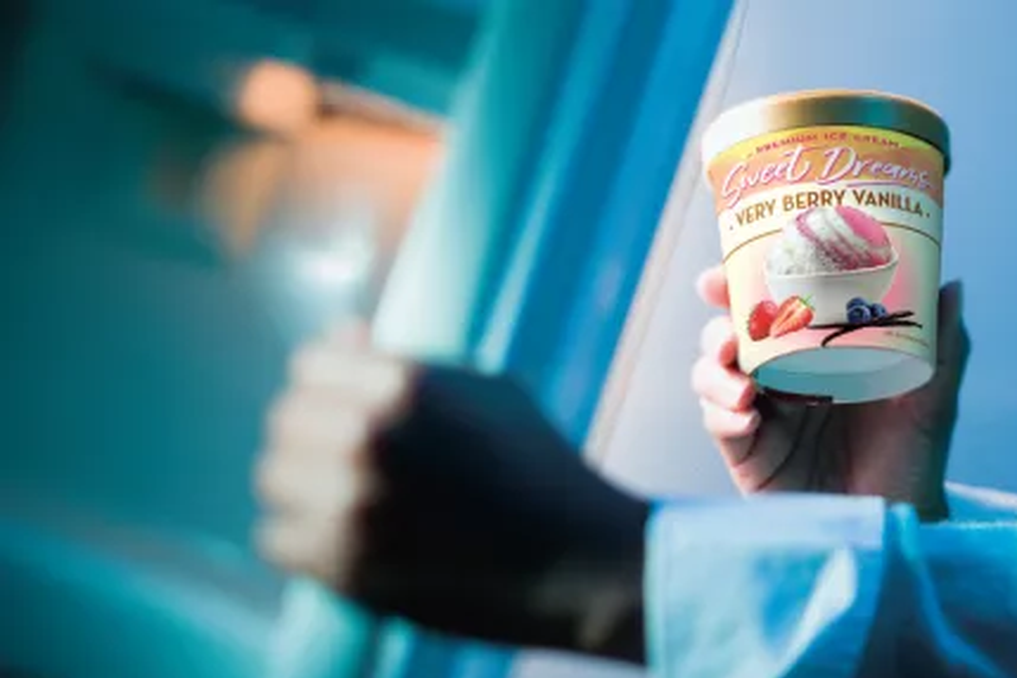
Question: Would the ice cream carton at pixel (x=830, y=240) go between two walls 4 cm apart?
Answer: nope

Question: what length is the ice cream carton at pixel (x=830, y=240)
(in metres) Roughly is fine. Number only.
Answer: 0.11

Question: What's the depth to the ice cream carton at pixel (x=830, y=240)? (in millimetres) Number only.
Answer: 502

